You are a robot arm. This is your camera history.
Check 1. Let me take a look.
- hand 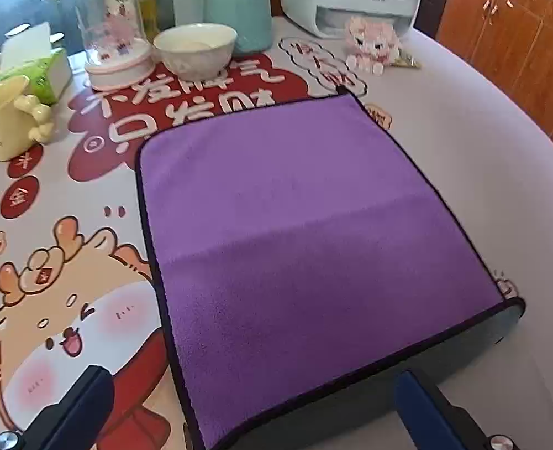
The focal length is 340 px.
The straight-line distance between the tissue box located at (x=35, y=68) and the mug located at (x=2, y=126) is 14.1 cm.
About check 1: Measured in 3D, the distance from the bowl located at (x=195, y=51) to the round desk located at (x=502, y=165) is 43.1 cm.
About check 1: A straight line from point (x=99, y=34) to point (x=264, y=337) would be 45.3 cm long.
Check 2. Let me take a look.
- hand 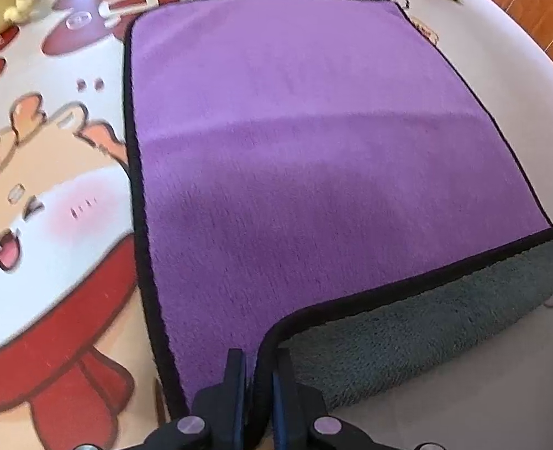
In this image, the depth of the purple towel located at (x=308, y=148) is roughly 19.1 cm.
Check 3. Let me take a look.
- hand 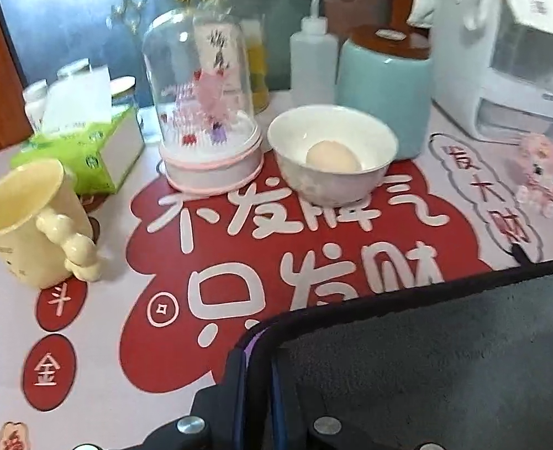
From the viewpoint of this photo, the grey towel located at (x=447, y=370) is 19.3 cm away.
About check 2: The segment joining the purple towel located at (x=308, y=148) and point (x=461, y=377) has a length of 15.3 cm.
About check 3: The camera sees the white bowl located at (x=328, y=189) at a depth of 27.2 cm.
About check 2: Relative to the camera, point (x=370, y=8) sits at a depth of 30.2 cm.
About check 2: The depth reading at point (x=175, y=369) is 12.8 cm.
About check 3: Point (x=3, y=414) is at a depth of 16.6 cm.
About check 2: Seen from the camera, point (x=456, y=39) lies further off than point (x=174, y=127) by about 14.3 cm.
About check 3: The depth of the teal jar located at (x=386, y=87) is 30.1 cm.
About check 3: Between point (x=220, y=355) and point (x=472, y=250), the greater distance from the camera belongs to point (x=472, y=250).
